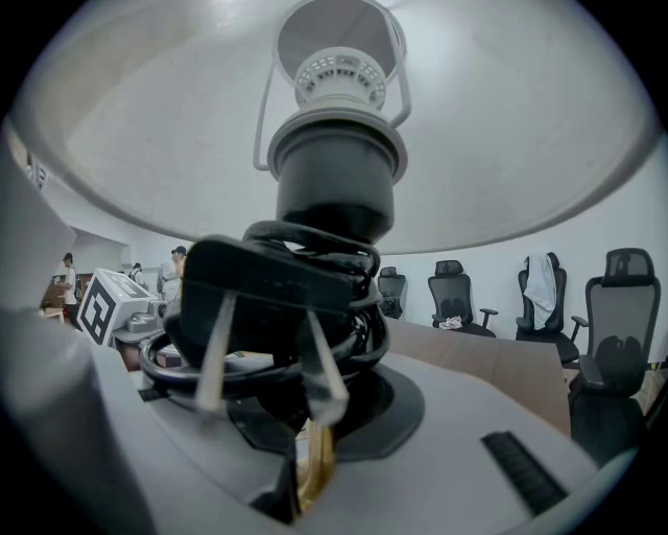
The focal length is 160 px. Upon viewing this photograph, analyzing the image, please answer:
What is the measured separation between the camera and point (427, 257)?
2.05m

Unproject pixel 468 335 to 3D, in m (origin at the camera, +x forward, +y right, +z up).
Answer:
(0.640, 0.703, -0.369)

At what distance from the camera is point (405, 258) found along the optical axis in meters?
2.37

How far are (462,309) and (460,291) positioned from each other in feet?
0.72

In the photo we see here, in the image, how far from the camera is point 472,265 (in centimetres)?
151.3

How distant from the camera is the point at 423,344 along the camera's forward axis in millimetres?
673

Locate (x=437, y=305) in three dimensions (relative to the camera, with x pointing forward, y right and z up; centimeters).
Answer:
(158.0, 117.9, -45.5)

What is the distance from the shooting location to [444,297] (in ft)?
5.22

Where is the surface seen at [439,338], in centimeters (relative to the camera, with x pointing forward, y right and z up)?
(69.6, 55.6, -38.0)

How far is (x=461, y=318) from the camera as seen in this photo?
1461 mm

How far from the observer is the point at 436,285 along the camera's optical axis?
5.455 feet

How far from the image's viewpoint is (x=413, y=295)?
2255 mm

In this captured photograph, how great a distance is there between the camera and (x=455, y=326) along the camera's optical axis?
140.9cm
